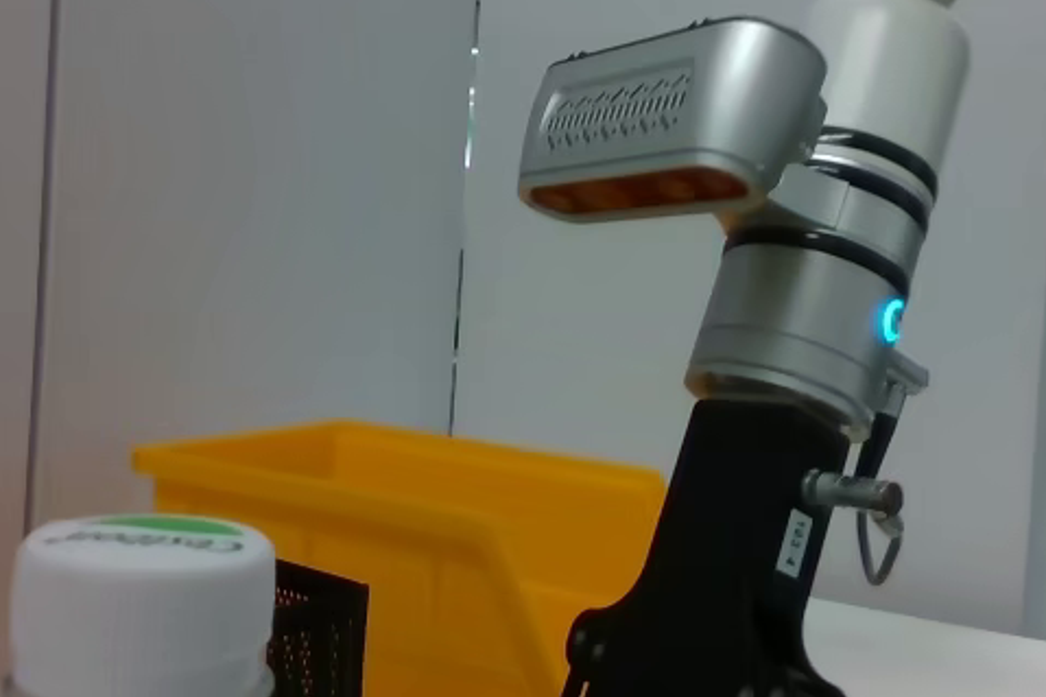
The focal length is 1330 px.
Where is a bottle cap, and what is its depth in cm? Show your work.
Pixel: (138, 610)
Edge pixels: (12, 616), (271, 616)
Apparent size = 271 - 12 = 259 px
Actual size ≈ 3.1 cm
Distance from the camera = focal length · actual size / apparent size = 1330 · 3.1 / 259 = 15.9 cm
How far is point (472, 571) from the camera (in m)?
0.477
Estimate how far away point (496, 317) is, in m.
0.981
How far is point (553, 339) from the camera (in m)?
0.964
